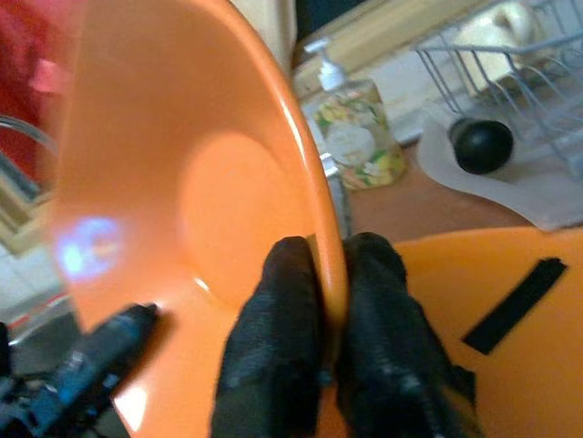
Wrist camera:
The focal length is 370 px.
Tell me how far into the scene the spot at pixel (341, 308) sits, measured from the camera.
(A) 38 millimetres (B) 68 millimetres (C) 22 millimetres
=> (B) 68 millimetres
Camera-to-spot at pixel (411, 220) range?
(A) 493 millimetres (B) 351 millimetres
=> (B) 351 millimetres
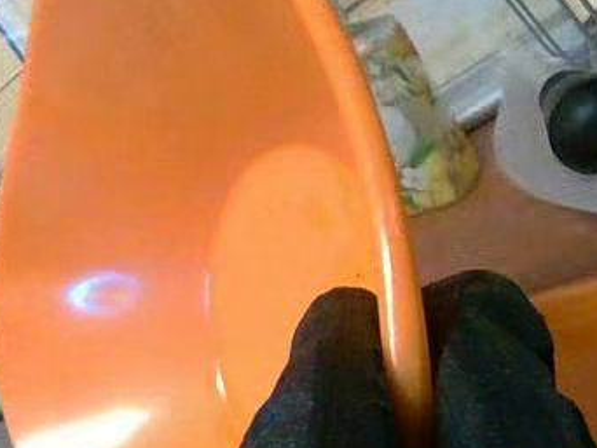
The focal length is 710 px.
Tell me how far into the scene the spot at pixel (53, 239) sits, measured from the camera.
(A) 236 millimetres (B) 1127 millimetres (C) 516 millimetres (D) 2462 millimetres
=> (A) 236 millimetres
Camera-to-spot at pixel (421, 124) range?
(A) 424 millimetres (B) 2010 millimetres (C) 194 millimetres (D) 923 millimetres
=> (A) 424 millimetres
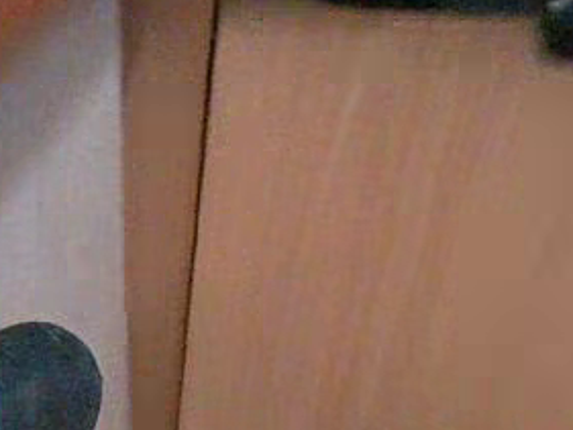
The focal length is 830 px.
Tell me how far into the scene the spot at pixel (9, 257) sits, measured from the camera.
(A) 140 millimetres (B) 670 millimetres (C) 64 millimetres (D) 306 millimetres
=> (D) 306 millimetres
Camera-to-spot at pixel (429, 274) range?
(A) 468 millimetres (B) 241 millimetres
=> (A) 468 millimetres
